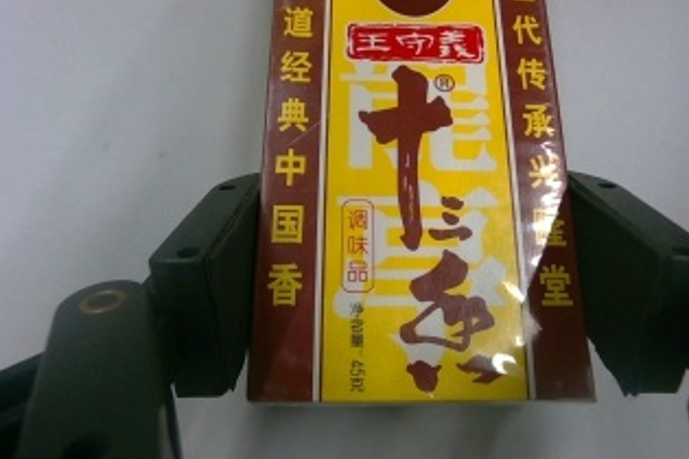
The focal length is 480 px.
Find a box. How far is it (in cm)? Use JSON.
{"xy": [416, 287], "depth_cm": 7.7}
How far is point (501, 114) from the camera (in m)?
0.088
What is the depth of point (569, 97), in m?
0.129
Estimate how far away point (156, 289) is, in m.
0.063
